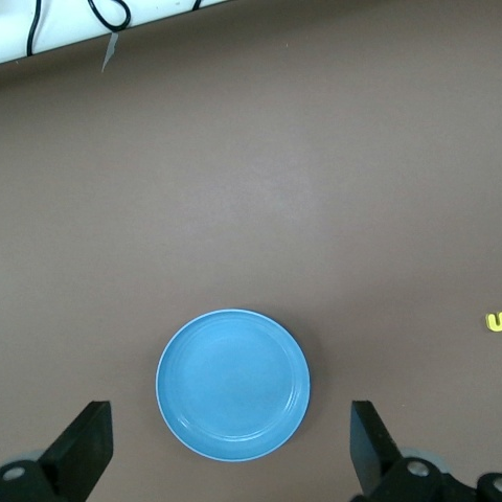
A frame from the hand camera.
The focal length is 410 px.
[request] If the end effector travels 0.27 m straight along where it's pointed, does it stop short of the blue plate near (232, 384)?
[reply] yes
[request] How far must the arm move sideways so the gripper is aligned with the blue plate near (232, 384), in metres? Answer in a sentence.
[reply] The lateral move that lines the hand up with the blue plate near (232, 384) is 0.024 m left.
